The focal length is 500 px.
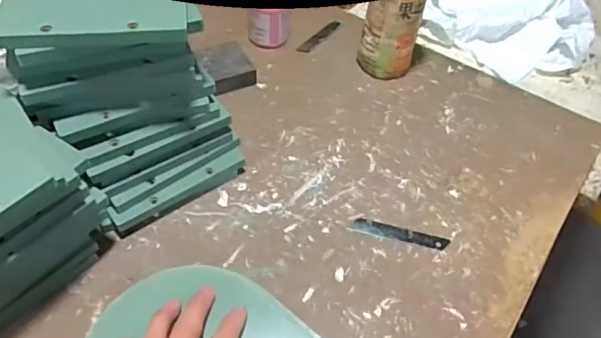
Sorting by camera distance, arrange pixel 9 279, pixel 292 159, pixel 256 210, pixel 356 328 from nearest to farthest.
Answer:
pixel 9 279 < pixel 356 328 < pixel 256 210 < pixel 292 159

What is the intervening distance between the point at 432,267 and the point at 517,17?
1.558ft

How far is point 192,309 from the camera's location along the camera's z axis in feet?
1.21

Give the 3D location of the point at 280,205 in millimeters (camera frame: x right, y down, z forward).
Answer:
(-21, 40, 533)

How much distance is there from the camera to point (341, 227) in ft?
1.70

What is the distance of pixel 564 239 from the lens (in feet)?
5.11

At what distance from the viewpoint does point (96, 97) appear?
17.35 inches

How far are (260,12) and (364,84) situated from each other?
6.78 inches

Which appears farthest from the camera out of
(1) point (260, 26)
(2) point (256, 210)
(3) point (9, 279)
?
(1) point (260, 26)

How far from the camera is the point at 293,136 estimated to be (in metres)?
0.60

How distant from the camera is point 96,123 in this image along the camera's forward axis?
1.467 ft

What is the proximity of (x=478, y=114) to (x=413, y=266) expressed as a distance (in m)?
0.26

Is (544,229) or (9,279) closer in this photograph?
(9,279)

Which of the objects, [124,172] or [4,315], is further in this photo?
[124,172]

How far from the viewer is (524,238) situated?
52.1 cm

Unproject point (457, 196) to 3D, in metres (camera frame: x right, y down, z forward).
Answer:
(0.176, 0.031, 0.557)

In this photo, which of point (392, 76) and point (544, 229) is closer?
point (544, 229)

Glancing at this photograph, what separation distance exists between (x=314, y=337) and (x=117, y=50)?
0.28 m

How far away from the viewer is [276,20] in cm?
68.9

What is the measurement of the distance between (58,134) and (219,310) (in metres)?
0.21

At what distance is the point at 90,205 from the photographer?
42.0 centimetres

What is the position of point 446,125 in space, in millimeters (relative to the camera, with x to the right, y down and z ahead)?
(186, -56, 633)

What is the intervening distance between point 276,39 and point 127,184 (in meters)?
0.33
